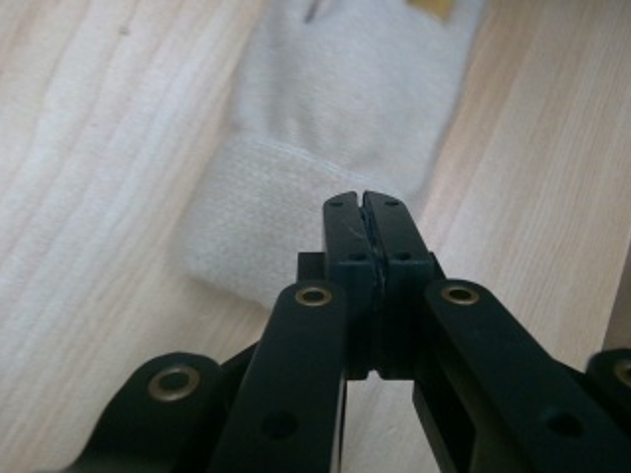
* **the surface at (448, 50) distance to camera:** 7 inches.
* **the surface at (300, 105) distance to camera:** 6 inches.
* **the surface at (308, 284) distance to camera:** 3 inches.
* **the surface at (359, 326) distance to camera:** 3 inches.
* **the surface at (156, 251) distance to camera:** 6 inches.
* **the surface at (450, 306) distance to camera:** 3 inches.
